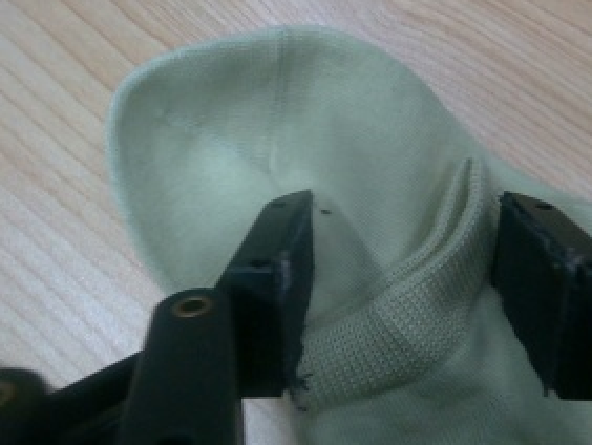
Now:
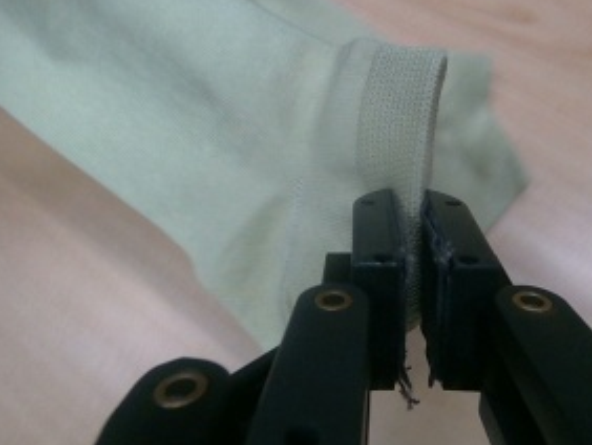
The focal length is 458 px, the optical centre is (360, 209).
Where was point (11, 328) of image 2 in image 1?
out of view
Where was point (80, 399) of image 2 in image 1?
out of view
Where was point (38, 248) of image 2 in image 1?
out of view
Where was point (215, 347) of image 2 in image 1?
out of view
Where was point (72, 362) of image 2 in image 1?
out of view
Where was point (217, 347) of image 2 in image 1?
out of view
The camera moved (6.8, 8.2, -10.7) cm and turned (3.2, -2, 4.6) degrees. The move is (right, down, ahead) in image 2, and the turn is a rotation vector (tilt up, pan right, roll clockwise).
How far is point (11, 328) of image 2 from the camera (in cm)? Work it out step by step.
Match in image 1: out of view, so can't triangulate
Depth by eye ≈ 18.6 cm
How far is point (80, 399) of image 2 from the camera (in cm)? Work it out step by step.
Match in image 1: out of view, so can't triangulate
Depth by eye ≈ 17.7 cm
